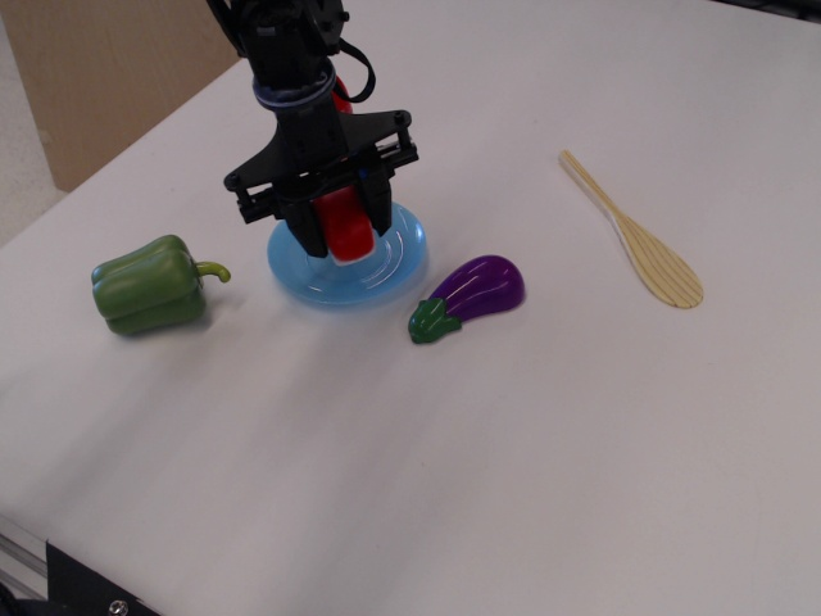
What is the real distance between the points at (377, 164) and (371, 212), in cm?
3.7
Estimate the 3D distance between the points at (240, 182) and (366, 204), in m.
0.082
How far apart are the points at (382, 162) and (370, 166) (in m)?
0.007
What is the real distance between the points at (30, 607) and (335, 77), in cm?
25.3
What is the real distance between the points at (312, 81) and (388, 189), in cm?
8.6
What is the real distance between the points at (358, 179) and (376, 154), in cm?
1.6
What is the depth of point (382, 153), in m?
0.425
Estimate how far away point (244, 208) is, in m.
0.416
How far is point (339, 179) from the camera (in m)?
0.423
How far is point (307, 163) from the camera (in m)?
0.399
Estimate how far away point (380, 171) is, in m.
0.417
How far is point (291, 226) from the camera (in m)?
0.423
